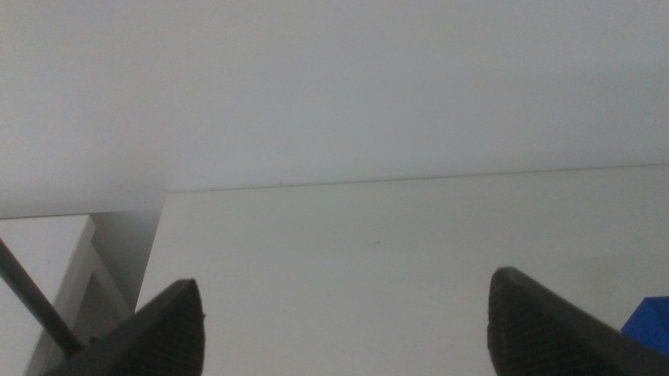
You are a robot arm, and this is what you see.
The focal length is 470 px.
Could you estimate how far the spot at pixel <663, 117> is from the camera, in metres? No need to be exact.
approx. 0.66m

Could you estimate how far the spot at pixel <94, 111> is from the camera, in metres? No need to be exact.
approx. 0.60m

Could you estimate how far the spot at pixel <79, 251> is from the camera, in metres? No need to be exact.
approx. 0.63m

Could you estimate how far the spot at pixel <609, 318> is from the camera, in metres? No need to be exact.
approx. 0.53m

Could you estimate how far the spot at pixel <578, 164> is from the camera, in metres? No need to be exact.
approx. 0.71m

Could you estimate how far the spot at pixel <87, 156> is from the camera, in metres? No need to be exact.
approx. 0.65m

